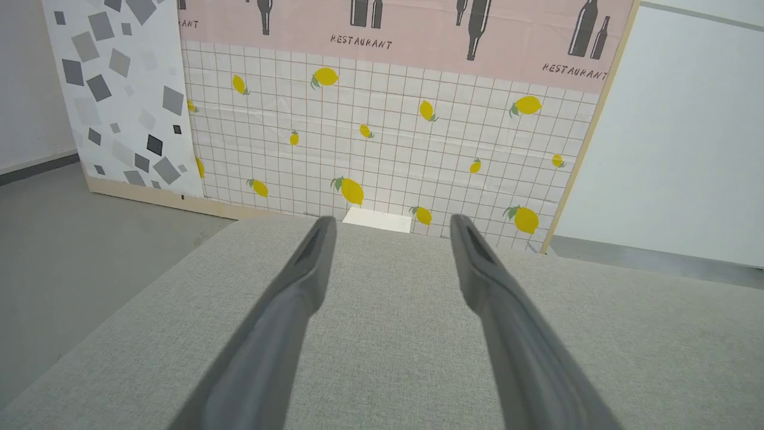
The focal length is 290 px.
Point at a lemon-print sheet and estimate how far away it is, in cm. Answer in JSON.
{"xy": [425, 144], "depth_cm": 91.2}
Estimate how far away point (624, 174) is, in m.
1.036
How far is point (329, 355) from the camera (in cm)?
26.6
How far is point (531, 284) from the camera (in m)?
0.390
